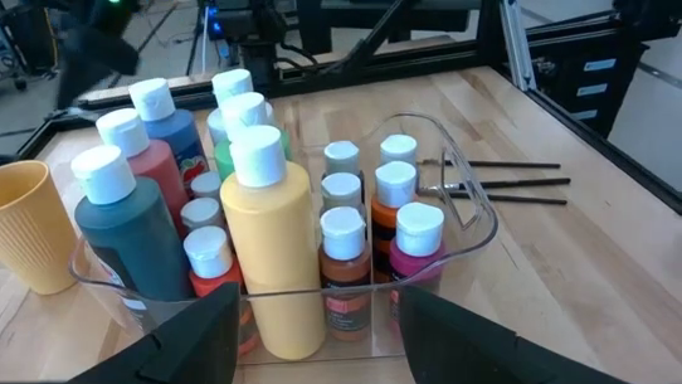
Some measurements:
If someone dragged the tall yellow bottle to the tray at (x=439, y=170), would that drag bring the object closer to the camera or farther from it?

farther

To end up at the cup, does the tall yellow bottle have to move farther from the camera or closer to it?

farther

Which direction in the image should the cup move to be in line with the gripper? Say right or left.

right

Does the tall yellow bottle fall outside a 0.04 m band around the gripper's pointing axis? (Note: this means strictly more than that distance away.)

No.

